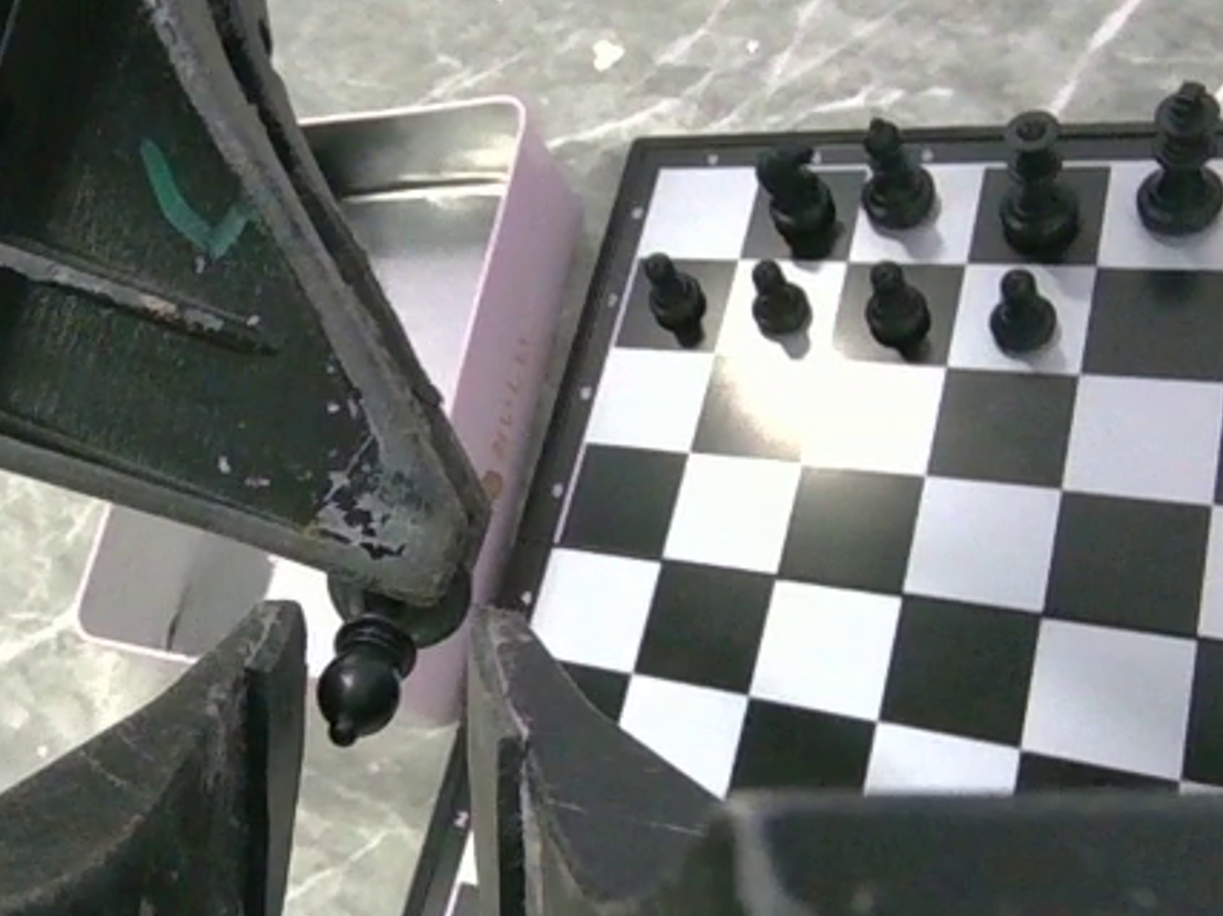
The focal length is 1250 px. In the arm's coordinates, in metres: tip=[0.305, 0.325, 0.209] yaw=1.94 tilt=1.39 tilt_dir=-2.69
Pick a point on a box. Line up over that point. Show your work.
Box: pixel (449, 185)
Spot straight below the gripper: (385, 638)
Offset right in the picture ≈ -0.074 m (measured in the arm's xy plane; from this camera angle, the point appears right of the landing spot)
Offset up in the picture ≈ 0.252 m
Picture right, in the arm's axes = (cos(yaw), sin(yaw)) = (cos(1.94), sin(1.94)) = (-0.361, 0.933)
Picture up, in the arm's axes = (-sin(yaw), cos(yaw)) = (-0.933, -0.361)
Move = offset right × picture right + offset up × picture up = -0.074 × (-0.361, 0.933) + 0.252 × (-0.933, -0.361) = (-0.208, -0.160) m
Target = tip + move = (0.305, 0.325) + (-0.208, -0.160) = (0.097, 0.165) m
Length of the move = √((-0.208)² + (-0.160)²) = 0.262 m
Lined up already (within 0.02 m)? 0.262 ≥ 0.02, so no
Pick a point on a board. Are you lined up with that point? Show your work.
Board: pixel (1201, 552)
Spot straight below the gripper: (385, 638)
Offset right in the picture ≈ 0.116 m
Offset up in the picture ≈ 0.066 m
Picture right, in the arm's axes = (cos(yaw), sin(yaw)) = (cos(1.94), sin(1.94)) = (-0.361, 0.933)
Picture up, in the arm's axes = (-sin(yaw), cos(yaw)) = (-0.933, -0.361)
Move = offset right × picture right + offset up × picture up = 0.116 × (-0.361, 0.933) + 0.066 × (-0.933, -0.361) = (-0.103, 0.084) m
Target = tip + move = (0.305, 0.325) + (-0.103, 0.084) = (0.202, 0.409) m
Length of the move = √((-0.103)² + 0.084²) = 0.133 m
Lined up (within 0.02 m)? 0.133 ≥ 0.02, so no
